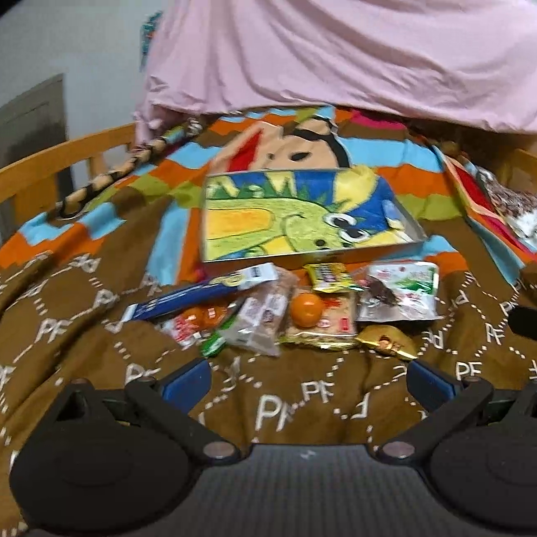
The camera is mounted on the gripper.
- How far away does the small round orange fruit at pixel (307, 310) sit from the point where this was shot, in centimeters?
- Maybe 30 centimeters.
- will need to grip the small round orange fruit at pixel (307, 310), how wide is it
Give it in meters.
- Approximately 0.03 meters.
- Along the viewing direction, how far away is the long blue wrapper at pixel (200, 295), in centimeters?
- It's roughly 30 centimeters from the lens.
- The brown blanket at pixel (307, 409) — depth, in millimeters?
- I'd estimate 239 millimeters.
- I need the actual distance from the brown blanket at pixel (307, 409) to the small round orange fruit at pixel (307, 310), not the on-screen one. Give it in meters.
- Approximately 0.10 meters.
